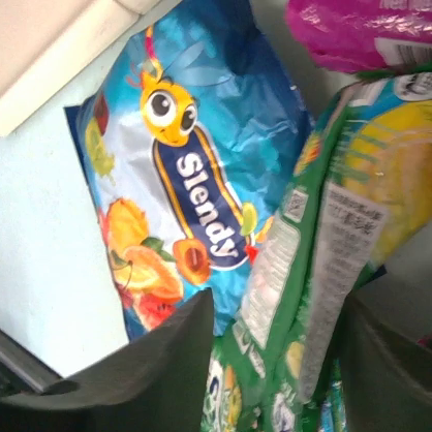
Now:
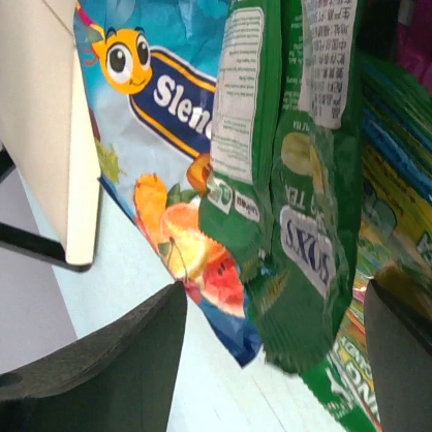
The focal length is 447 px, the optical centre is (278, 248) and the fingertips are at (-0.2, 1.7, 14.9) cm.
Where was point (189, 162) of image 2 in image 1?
[181, 237]
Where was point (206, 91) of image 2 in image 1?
[225, 201]
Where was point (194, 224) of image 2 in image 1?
[158, 272]
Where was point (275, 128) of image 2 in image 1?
[287, 331]
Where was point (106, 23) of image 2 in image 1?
[168, 70]
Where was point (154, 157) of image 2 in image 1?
[151, 204]
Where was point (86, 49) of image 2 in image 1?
[134, 70]
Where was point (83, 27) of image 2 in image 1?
[143, 52]
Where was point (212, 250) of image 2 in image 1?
[160, 288]
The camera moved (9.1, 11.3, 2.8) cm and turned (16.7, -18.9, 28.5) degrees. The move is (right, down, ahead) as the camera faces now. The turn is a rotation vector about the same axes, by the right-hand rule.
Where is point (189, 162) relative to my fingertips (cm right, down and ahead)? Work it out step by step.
In image 1: (181, 237)
Lens distortion: small
Without the rotation = (181, 237) rotated by (-16.7, 18.9, -28.5) degrees = (364, 378)
Disparity in y = 378 - 162 = 216 px
Pixels from centre = 378 - 248 = 130 px
Depth = (focal length * move down - pixels from centre * move ahead) / disparity = (447 * 11.3 - 130 * 2.8) / 216 = (5051.1 - 364) / 216 = 4687.1 / 216 = 21.7 cm
Right of the camera = (x - centre x) * depth / focal length = (189 - 278) * 21.7 / 447 = -4.3 cm
Down from the camera = (y - centre y) * depth / focal length = (162 - 248) * 21.7 / 447 = -4.2 cm
Offset = (right, down, depth) - fingertips = (-4.3, -4.2, 21.7) - (-0.2, 1.7, 14.9) = (-4.1, -5.9, 6.8) cm
Would the fingertips close on that exact spot? no
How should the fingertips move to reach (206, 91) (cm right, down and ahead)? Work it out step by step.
In image 1: (225, 201)
Lens distortion: small
Without the rotation = (225, 201) rotated by (-16.7, 18.9, -28.5) degrees = (386, 323)
Disparity in y = 323 - 91 = 232 px
Pixels from centre = 323 - 248 = 75 px
Depth = (focal length * move down - pixels from centre * move ahead) / disparity = (447 * 11.3 - 75 * 2.8) / 232 = (5051.1 - 210) / 232 = 4841.1 / 232 = 20.9 cm
Right of the camera = (x - centre x) * depth / focal length = (206 - 278) * 20.9 / 447 = -3.4 cm
Down from the camera = (y - centre y) * depth / focal length = (91 - 248) * 20.9 / 447 = -7.3 cm
Offset = (right, down, depth) - fingertips = (-3.4, -7.3, 20.9) - (-0.2, 1.7, 14.9) = (-3.2, -9.0, 6.0) cm
Would the fingertips close on that exact spot? no
